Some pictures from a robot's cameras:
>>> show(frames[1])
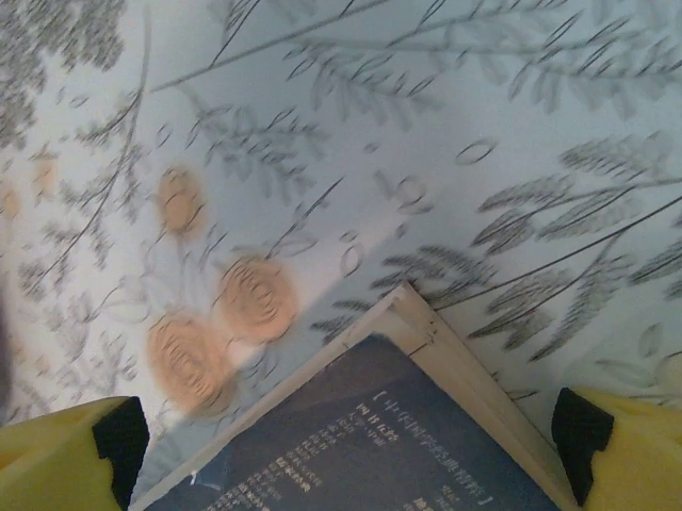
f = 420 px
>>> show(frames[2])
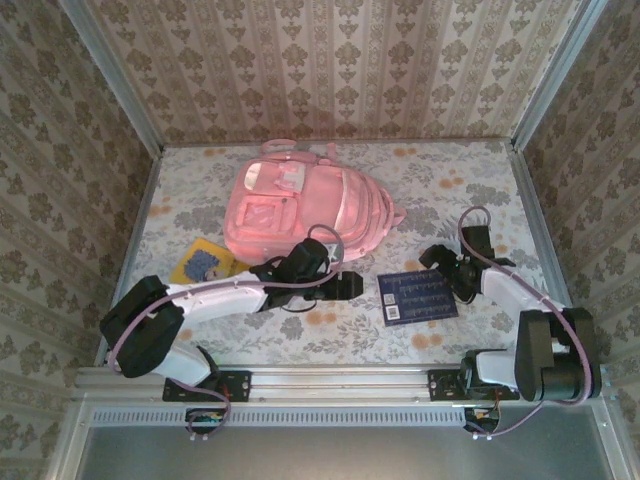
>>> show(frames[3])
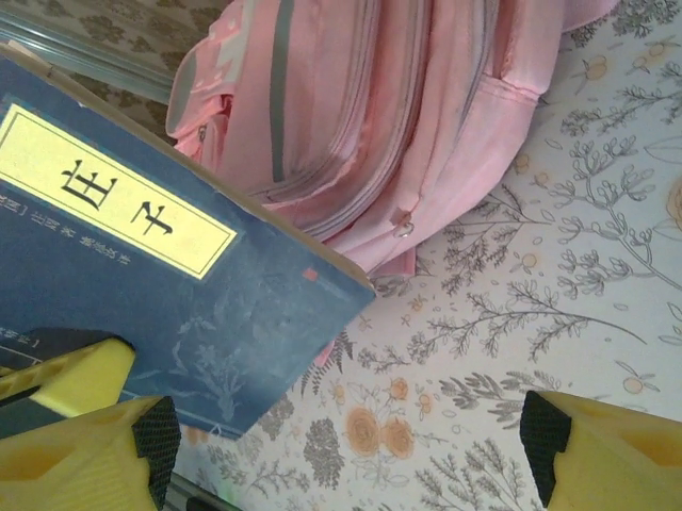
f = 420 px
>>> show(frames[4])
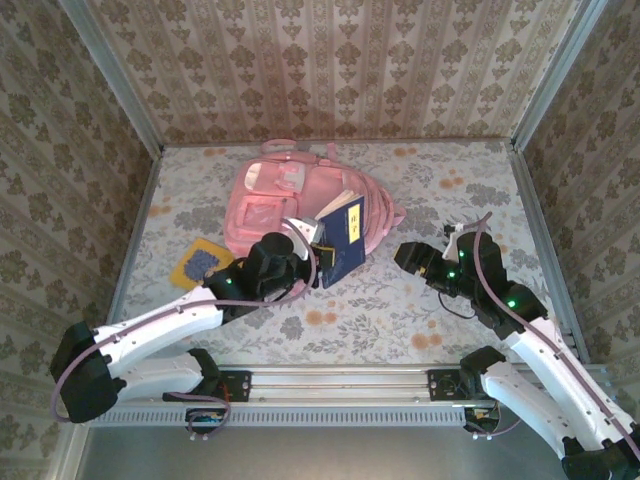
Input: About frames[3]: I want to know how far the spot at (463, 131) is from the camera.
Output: 242 millimeters
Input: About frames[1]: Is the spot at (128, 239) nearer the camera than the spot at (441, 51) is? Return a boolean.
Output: false
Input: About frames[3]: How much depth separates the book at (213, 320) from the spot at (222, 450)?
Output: 330 millimeters
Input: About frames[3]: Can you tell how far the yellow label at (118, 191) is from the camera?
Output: 166 millimeters
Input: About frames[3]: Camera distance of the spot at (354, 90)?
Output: 249 millimeters
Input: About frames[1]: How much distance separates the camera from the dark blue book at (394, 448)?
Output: 93 millimeters
